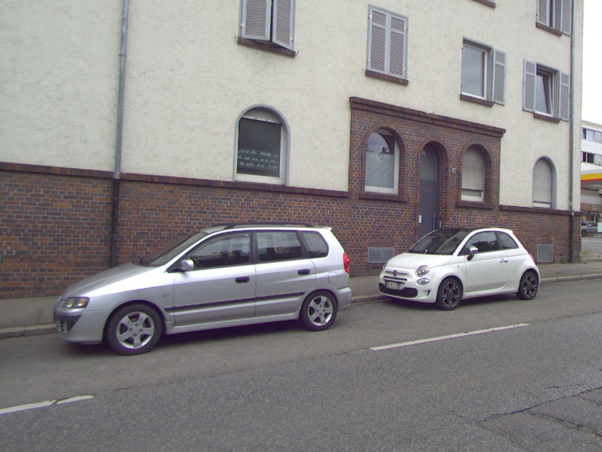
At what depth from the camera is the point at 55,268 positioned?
883 centimetres

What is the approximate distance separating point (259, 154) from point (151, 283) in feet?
18.9

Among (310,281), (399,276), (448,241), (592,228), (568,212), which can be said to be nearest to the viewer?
(310,281)

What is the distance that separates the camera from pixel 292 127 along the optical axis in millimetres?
11014

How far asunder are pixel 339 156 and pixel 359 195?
3.64 ft

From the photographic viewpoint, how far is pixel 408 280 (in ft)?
26.6

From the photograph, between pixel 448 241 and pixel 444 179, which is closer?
pixel 448 241

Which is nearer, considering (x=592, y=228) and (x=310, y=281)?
(x=310, y=281)

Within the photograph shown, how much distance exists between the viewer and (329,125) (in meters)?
11.4

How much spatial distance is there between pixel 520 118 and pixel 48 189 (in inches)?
545

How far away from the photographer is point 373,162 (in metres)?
12.5

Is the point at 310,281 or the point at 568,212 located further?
the point at 568,212

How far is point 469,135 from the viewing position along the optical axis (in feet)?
44.6

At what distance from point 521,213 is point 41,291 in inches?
538

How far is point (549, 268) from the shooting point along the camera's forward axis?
518 inches

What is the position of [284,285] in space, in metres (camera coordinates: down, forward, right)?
(0.79, 6.38, -0.22)

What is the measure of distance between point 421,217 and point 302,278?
7740 millimetres

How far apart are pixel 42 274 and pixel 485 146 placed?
12.2 metres

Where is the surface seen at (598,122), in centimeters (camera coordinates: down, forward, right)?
(-1191, 5138, 3580)

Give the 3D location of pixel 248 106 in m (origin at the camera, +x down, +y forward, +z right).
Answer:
(-2.69, 10.62, -1.21)

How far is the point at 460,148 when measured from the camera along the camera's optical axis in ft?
43.8

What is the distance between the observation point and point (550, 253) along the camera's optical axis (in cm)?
1544

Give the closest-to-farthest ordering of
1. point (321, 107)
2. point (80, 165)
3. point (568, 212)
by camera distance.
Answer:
point (80, 165)
point (321, 107)
point (568, 212)
